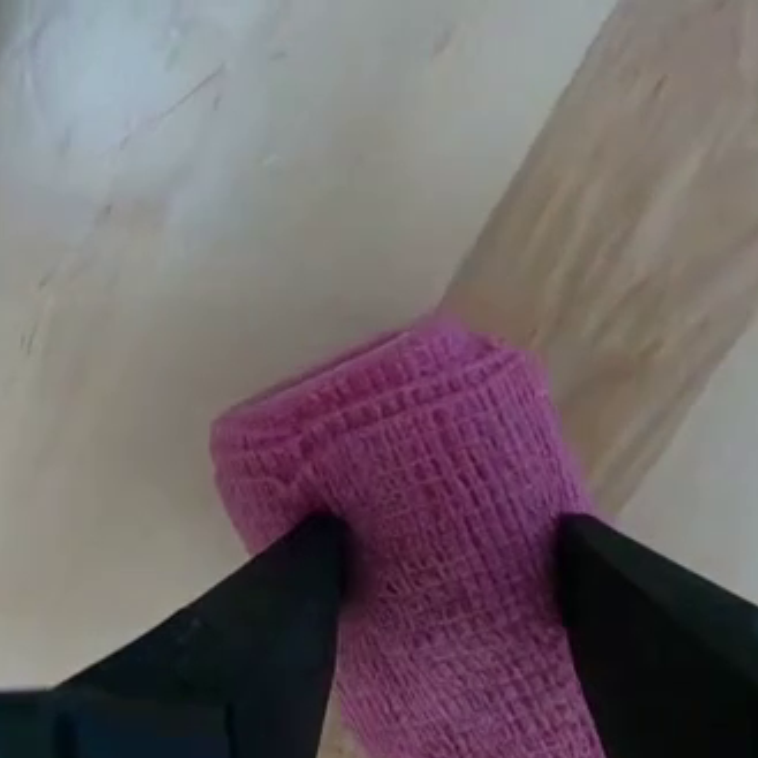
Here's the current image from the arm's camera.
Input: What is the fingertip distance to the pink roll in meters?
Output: 0.020 m.
